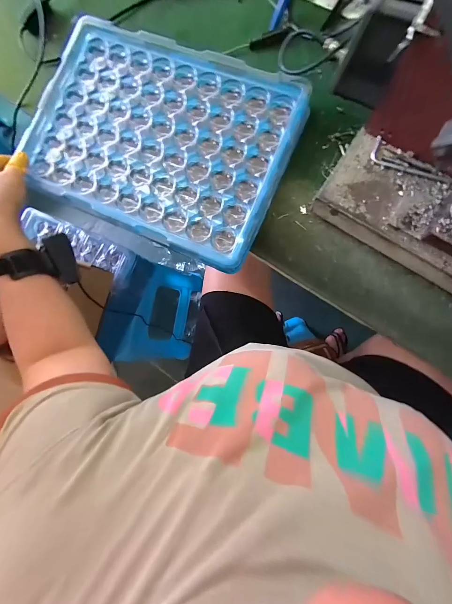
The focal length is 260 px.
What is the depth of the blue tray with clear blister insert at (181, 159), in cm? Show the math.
Endpoints: (41, 94), (273, 198)
Physical span ~ 37.5 cm
Apparent span = sqrt((273 - 41)**2 + (198 - 94)**2) = 254 px
Depth = focal length * physical span / apparent span = 260 * 37.5 / 254 = 38.4 cm
